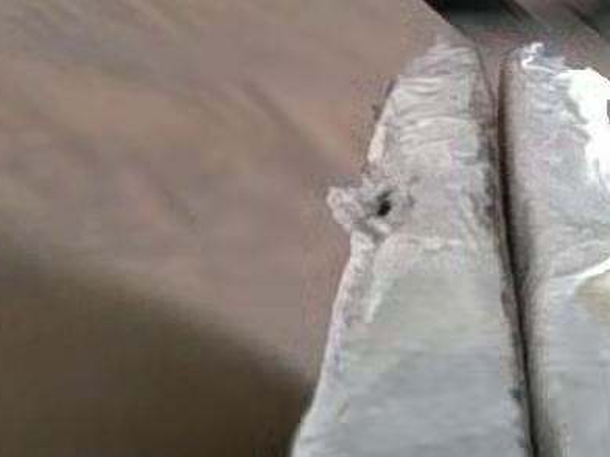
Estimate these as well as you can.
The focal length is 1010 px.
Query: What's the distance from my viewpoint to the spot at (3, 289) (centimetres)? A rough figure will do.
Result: Its depth is about 67 centimetres.
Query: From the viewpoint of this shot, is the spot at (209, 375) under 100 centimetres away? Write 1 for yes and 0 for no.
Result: 1
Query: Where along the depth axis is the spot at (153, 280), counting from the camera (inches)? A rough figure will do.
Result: That's 24 inches.
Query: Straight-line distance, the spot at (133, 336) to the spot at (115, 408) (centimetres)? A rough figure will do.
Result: roughly 7 centimetres
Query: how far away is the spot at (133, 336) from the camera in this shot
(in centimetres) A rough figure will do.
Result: The camera is 65 centimetres from the spot at (133, 336).
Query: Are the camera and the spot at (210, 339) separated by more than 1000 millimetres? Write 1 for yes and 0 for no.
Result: 0
